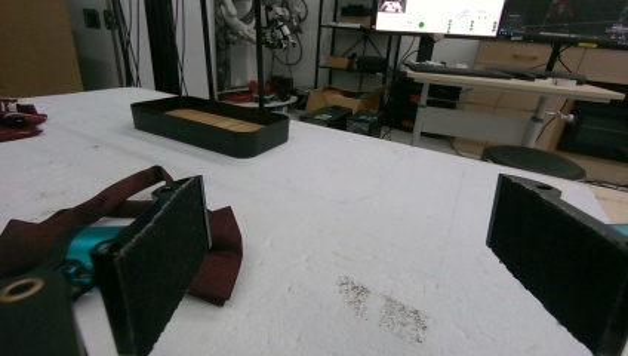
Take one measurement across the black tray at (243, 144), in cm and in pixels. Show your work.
Actual size ≈ 20.1 cm
Edge pixels: (133, 111), (285, 140)
Size in pixels = √((285 - 133)² + (140 - 111)²) = 155 px
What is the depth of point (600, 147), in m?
2.162
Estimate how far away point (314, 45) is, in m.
3.318
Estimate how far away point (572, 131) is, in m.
2.185
